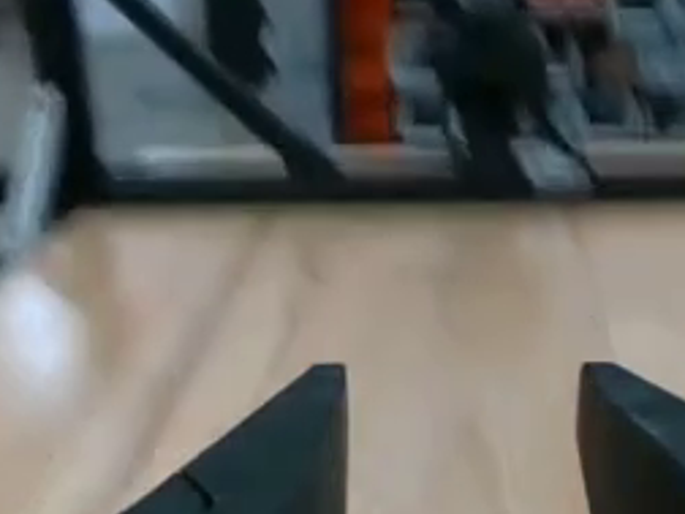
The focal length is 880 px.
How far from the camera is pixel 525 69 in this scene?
693 millimetres

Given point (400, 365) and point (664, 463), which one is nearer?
point (664, 463)

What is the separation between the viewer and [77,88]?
0.740 m

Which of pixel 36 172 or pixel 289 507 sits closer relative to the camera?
pixel 289 507

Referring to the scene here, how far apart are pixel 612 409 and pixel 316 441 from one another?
32 mm

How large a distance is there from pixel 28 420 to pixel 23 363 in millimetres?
70

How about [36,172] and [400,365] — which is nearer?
[400,365]

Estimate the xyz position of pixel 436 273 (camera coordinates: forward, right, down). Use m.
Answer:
(0.613, 0.066, 0.011)

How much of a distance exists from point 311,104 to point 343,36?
0.845 ft

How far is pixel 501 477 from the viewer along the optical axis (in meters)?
0.391

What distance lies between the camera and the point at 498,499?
0.377 meters

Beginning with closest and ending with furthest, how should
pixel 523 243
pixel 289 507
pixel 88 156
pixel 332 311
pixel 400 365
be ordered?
pixel 289 507 → pixel 400 365 → pixel 332 311 → pixel 523 243 → pixel 88 156

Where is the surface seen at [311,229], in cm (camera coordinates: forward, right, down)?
(71.0, -2.5, -2.2)

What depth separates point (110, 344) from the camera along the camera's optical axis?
53.5 cm

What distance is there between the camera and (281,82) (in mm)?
2948

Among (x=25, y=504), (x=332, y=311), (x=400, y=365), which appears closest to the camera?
(x=25, y=504)

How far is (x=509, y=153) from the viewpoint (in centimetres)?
72.9

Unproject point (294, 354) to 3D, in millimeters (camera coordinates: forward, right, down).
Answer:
(511, -27, 57)

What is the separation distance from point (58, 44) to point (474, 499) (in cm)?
53.2

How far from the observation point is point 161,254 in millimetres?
675

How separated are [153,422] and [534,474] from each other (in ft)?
0.629

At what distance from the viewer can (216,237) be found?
0.701m

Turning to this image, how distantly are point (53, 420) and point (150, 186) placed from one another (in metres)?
0.350
